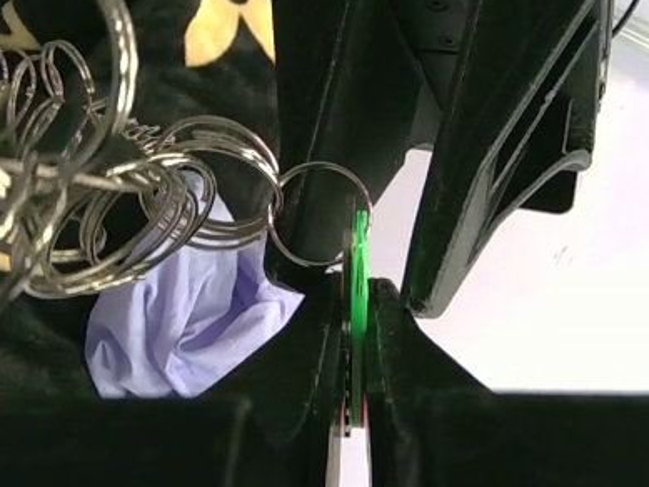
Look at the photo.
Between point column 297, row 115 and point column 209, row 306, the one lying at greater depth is point column 209, row 306.
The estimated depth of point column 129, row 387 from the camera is 15.0 inches.
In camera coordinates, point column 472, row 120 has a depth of 4.8 inches.
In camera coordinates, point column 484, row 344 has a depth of 30.8 inches.
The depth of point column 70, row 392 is 15.1 inches.
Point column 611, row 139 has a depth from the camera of 34.7 inches.
